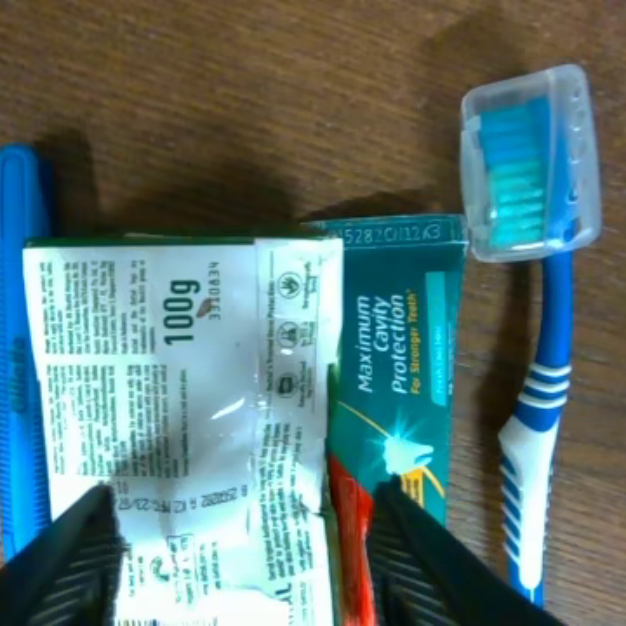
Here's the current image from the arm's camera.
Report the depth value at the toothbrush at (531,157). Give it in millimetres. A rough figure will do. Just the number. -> 112
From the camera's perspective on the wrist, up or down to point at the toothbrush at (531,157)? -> up
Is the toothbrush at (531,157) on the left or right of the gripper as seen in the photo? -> right
